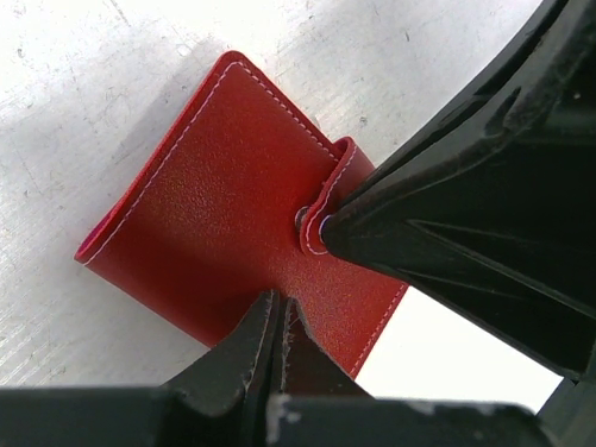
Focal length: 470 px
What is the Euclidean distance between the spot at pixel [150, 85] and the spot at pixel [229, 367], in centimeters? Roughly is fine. 9 centimeters.
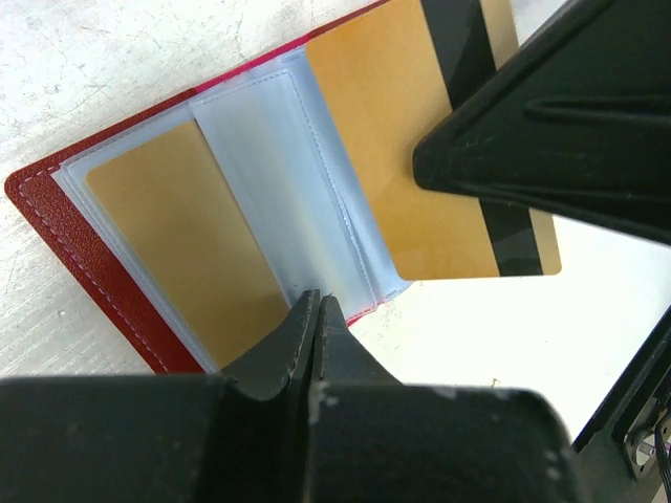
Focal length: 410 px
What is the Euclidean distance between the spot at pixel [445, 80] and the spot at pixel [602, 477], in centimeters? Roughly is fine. 34 centimeters.
